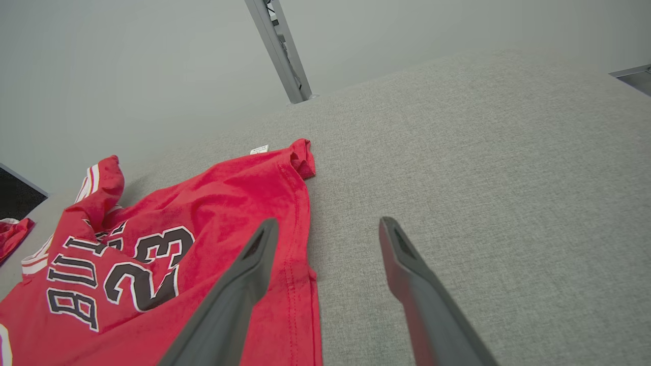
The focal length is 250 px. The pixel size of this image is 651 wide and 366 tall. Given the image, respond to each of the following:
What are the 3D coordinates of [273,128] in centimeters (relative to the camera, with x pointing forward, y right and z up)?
(36.8, -7.6, 11.1)

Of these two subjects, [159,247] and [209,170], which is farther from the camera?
[209,170]

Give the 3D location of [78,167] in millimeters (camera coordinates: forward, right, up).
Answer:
(798, -813, 119)

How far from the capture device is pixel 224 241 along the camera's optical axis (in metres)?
0.224

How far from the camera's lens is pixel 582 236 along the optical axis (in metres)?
0.160

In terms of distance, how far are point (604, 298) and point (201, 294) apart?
10.61 inches

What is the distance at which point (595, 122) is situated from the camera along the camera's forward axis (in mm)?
215

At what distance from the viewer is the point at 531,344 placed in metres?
0.138

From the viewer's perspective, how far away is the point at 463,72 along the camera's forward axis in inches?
12.76

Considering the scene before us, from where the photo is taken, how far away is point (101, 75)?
1.976 ft

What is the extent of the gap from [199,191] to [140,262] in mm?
88

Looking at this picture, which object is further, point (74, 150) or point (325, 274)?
point (74, 150)

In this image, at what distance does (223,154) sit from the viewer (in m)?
0.359

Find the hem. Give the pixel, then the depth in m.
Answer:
[300, 264], 0.178 m

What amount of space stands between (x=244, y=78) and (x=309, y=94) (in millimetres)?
173

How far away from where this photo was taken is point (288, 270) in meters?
0.179

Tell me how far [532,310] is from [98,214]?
0.404 m

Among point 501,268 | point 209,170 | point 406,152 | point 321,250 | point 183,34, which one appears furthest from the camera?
point 183,34
